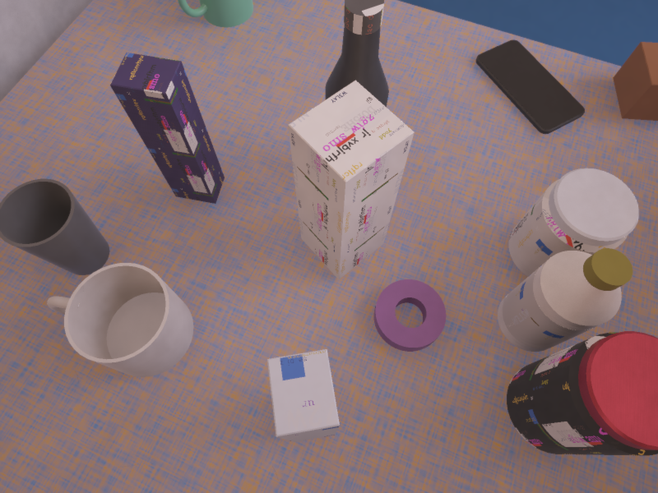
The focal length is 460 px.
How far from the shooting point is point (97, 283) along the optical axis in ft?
1.41

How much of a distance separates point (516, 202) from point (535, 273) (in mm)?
156

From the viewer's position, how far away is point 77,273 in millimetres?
497

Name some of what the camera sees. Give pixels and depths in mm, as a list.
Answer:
- box [303, 396]: 282 mm
- mug [127, 320]: 481 mm

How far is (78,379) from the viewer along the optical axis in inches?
18.16

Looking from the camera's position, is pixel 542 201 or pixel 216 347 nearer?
pixel 542 201

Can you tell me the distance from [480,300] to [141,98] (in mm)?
383

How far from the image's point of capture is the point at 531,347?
0.46 meters

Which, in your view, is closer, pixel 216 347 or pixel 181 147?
pixel 181 147

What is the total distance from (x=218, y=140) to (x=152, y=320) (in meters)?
0.23

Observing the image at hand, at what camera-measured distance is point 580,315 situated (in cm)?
37.2

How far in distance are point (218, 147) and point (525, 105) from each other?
394 millimetres

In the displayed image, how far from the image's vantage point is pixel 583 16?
62.15 inches

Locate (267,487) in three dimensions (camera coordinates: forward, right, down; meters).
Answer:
(0.423, -0.056, 0.220)

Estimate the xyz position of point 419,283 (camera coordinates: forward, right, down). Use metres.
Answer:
(0.483, 0.095, 0.039)

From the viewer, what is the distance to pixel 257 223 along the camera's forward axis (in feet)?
1.75

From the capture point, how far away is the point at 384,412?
1.477ft

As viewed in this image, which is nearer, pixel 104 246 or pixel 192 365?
pixel 192 365
